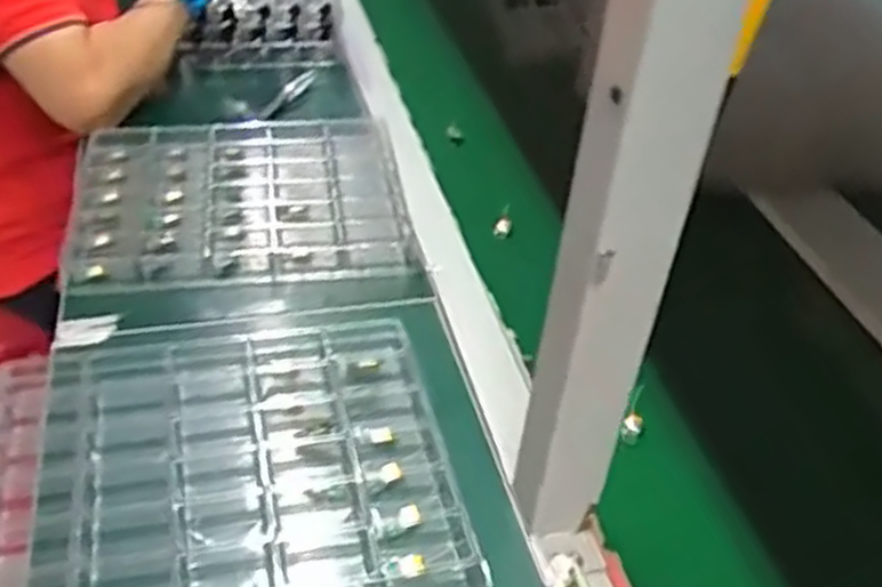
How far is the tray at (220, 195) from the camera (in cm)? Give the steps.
Endpoints: (69, 218), (404, 202)
True size ≈ 30.8 cm
Apparent size = √((404 - 69)² + (218 - 202)²) = 335 px
Focal length ≈ 900 px
Depth = focal length · true size / apparent size = 900 · 30.8 / 335 = 82.7 cm
